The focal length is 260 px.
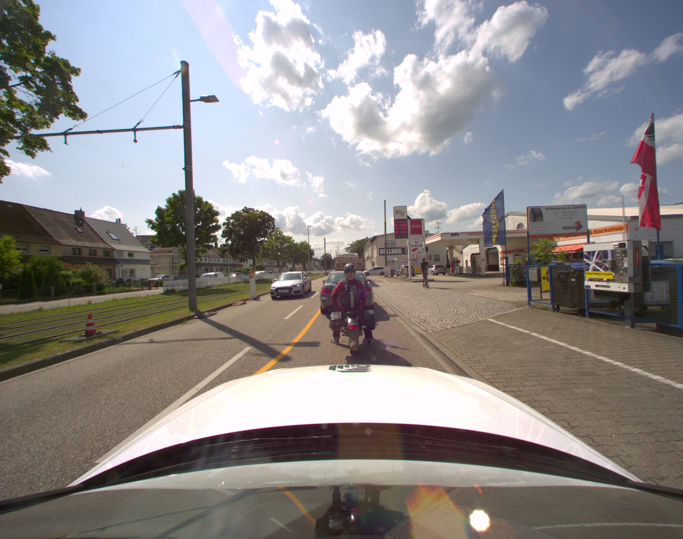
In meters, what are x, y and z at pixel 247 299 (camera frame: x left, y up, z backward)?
(5.51, -1.73, -14.27)

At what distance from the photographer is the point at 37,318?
10.5 metres

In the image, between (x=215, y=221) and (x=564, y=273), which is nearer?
(x=564, y=273)

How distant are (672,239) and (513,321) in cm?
2619

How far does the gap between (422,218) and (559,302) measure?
63.7 ft

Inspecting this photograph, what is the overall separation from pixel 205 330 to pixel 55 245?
37307 mm

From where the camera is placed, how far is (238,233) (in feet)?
129

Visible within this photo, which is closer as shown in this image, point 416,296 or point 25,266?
point 416,296

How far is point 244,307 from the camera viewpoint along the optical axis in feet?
38.1

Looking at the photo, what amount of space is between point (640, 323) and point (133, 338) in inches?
484

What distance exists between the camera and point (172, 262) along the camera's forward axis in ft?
159

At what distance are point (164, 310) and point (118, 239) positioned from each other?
39371 mm

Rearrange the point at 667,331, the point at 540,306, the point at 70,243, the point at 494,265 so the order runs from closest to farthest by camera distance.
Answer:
the point at 667,331 → the point at 540,306 → the point at 70,243 → the point at 494,265

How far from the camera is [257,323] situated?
759cm

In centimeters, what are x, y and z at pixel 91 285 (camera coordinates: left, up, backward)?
(2313, -155, -2320)

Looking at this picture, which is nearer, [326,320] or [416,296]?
[326,320]

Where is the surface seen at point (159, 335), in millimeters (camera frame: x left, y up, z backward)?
(4888, -1757, -6680)

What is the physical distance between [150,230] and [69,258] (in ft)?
56.3

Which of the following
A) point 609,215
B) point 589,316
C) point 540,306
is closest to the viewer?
point 589,316

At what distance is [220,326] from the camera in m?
7.49

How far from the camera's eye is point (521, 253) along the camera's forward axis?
3336cm

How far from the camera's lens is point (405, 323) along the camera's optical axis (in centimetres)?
719

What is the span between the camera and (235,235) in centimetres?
3956
